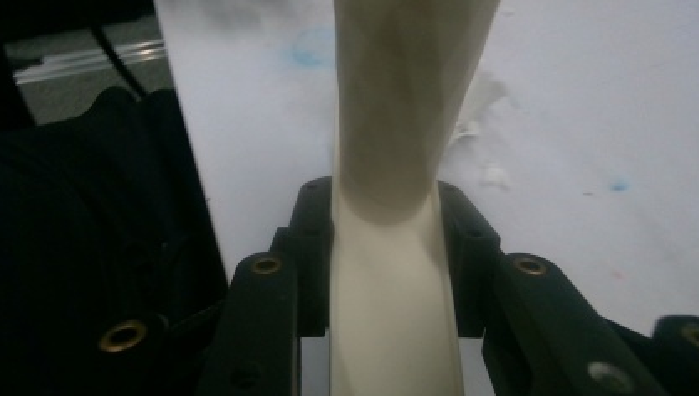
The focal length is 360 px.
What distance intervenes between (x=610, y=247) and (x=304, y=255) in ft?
0.631

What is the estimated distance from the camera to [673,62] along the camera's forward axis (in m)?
0.284

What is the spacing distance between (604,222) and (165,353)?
228mm

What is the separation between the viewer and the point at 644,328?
0.176 meters

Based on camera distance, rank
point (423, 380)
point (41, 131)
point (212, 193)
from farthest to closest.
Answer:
point (41, 131)
point (212, 193)
point (423, 380)

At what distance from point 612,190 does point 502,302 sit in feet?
0.642

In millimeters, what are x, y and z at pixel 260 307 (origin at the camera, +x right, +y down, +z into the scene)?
(-15, 19, 62)

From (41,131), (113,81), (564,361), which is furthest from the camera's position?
(113,81)

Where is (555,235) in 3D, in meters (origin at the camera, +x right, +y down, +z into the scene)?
(0.113, 0.021, 0.198)

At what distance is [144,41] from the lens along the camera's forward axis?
120.6 centimetres

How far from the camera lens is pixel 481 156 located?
22.2cm

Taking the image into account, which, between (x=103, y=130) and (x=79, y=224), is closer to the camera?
(x=79, y=224)

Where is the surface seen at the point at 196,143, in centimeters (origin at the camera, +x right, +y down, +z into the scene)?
(-9.0, -3.2, 21.3)

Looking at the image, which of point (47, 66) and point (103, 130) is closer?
point (103, 130)

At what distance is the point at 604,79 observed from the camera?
0.879 feet

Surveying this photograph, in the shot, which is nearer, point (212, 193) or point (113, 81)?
point (212, 193)

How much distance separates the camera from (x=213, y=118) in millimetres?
223

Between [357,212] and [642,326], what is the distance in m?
0.173

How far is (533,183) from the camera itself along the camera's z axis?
215 millimetres

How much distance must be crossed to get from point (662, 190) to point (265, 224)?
23.6 cm

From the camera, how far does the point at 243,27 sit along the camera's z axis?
0.268 meters

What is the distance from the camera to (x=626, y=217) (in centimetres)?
20.8

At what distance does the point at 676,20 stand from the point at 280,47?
337 mm
